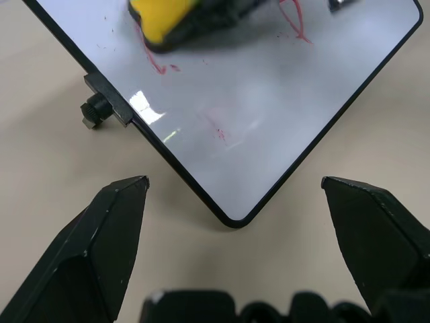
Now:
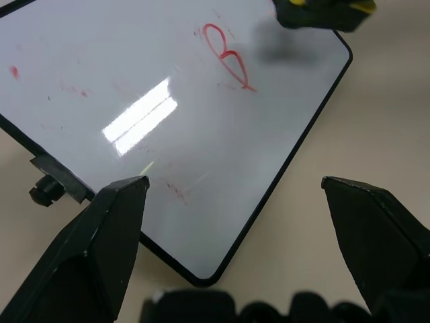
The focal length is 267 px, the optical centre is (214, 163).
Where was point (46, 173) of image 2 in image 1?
[97, 90]
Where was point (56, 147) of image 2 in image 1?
[108, 68]
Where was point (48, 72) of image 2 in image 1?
out of view
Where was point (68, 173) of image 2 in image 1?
[117, 95]
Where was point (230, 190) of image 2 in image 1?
[270, 139]
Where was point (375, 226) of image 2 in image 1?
on the gripper
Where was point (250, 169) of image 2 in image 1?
[294, 122]
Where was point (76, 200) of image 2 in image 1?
[122, 122]
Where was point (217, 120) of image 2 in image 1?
[266, 67]
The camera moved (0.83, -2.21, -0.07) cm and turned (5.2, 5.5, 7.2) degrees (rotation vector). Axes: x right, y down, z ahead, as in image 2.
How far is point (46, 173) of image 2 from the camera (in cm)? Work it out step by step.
Match in image 1: (97, 90)
Lens distortion: small
With the camera's turn undone = (97, 90) rotated by (-5.2, -5.5, -7.2) degrees = (60, 130)
Shift in y = 130 − 173 = -43 px
Pixels from centre = 130 − 163 = -33 px
Depth = (focal length × move down − pixels from centre × move ahead) ÷ shift = (267 × (-2.21) − (-33) × (-0.07)) ÷ (-43) = (-590.07 − 2.31) ÷ (-43) = -592.38 ÷ (-43) = 13.8 cm
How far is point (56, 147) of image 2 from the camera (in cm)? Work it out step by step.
Match in image 1: (108, 68)
Lens distortion: small
With the camera's turn undone = (108, 68) rotated by (-5.2, -5.5, -7.2) degrees = (70, 107)
Shift in y = 107 − 147 = -40 px
Pixels from centre = 107 − 163 = -56 px
Depth = (focal length × move down − pixels from centre × move ahead) ÷ shift = (267 × (-2.21) − (-56) × (-0.07)) ÷ (-40) = (-590.07 − 3.92) ÷ (-40) = -593.99 ÷ (-40) = 14.8 cm
